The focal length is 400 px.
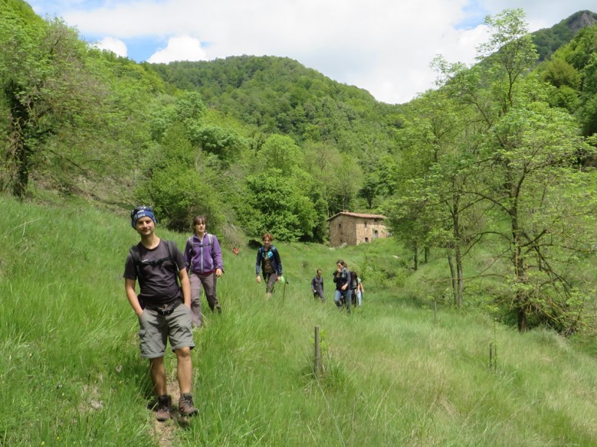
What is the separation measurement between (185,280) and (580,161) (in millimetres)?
15467

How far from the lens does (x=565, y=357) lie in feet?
34.1

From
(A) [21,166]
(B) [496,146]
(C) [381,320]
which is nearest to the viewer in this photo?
(C) [381,320]

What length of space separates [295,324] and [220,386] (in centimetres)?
289

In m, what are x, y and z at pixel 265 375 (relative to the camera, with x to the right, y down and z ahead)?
(-0.34, 1.62, 4.25)

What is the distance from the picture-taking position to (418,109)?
61.4ft

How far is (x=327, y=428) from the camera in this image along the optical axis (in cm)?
340

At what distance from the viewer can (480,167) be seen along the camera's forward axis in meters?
12.2

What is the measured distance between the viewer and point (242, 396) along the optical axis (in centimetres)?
349

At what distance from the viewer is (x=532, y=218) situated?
1156cm

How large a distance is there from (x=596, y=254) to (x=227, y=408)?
448 inches

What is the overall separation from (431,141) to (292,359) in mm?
16228

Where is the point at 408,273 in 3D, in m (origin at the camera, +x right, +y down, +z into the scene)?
(8.81, 3.98, 30.95)

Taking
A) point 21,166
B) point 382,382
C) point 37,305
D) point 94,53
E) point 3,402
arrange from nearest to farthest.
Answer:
point 3,402 < point 37,305 < point 382,382 < point 21,166 < point 94,53

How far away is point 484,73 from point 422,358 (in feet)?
36.2

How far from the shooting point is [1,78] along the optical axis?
14829 millimetres

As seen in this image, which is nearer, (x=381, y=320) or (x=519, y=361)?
(x=519, y=361)

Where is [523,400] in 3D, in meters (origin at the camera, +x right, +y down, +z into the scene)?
(3.44, 2.70, 5.77)

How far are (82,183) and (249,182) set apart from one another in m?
24.9

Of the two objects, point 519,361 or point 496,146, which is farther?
point 496,146

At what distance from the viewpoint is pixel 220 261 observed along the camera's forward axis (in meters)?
6.46

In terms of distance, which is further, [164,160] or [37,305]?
[164,160]

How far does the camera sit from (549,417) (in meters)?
5.28
